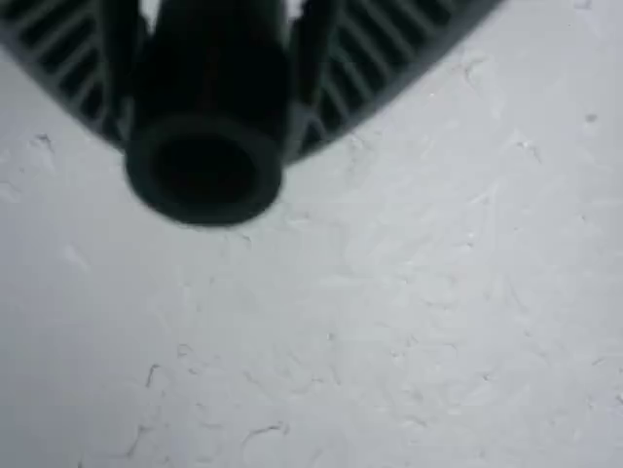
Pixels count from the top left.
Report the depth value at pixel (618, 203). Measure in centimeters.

19.2 centimeters, roughly.

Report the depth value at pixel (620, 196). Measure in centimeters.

19.2 centimeters, roughly.

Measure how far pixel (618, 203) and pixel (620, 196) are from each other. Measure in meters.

About 0.003 meters.

